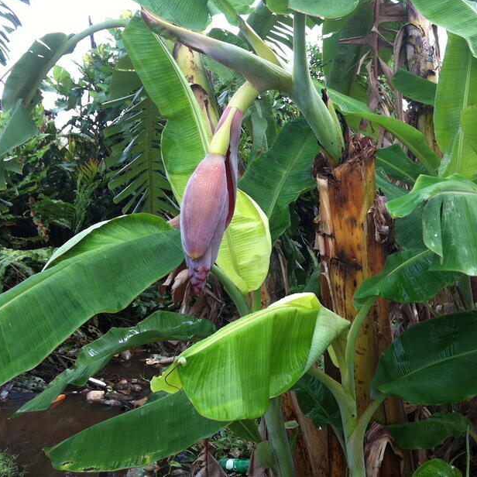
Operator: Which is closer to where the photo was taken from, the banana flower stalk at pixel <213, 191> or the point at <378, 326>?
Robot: The banana flower stalk at pixel <213, 191>.
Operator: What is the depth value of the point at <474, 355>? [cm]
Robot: Around 143.5 centimeters.
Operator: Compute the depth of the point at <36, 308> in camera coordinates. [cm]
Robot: Around 123.8 centimeters.
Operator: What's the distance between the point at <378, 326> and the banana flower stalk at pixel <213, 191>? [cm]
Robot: Around 72.9 centimeters.
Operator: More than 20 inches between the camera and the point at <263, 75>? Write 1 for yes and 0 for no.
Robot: 1
